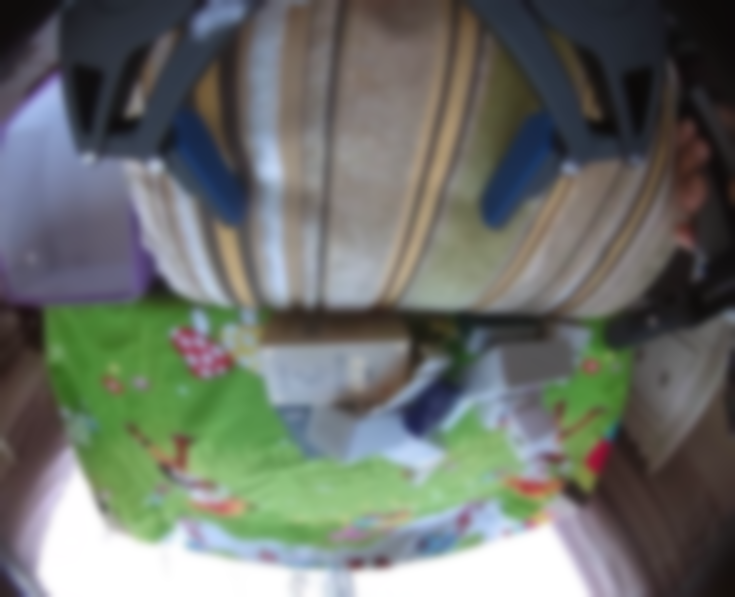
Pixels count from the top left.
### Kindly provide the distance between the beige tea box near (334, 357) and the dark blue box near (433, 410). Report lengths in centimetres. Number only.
9.4

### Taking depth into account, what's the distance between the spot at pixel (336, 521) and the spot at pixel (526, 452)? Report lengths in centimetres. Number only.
37.8

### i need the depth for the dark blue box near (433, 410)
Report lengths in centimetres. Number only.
20.8

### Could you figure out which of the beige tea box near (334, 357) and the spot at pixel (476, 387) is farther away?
spot at pixel (476, 387)

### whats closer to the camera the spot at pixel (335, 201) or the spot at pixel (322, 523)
spot at pixel (335, 201)

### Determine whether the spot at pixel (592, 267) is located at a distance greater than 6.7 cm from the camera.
Yep.

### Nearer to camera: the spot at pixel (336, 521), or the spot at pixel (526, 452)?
spot at pixel (526, 452)

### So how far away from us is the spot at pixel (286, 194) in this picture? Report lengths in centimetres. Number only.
9.8

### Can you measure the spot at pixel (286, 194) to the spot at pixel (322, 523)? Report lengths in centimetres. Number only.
53.7

